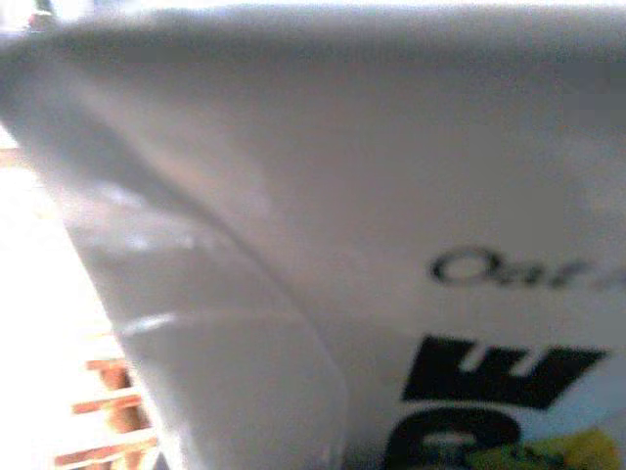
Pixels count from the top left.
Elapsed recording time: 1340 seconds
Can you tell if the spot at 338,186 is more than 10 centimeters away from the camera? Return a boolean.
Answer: false
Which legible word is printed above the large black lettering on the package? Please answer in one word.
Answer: Oat
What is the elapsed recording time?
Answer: The elapsed recording time is 1340 seconds.
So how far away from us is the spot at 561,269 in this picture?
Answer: ~4.6 centimeters
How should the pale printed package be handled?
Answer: Grip gently, without squeezing.
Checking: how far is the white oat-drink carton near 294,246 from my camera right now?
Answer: ~5.0 centimeters
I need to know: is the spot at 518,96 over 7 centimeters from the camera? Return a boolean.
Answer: false
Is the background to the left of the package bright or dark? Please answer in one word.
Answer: Bright
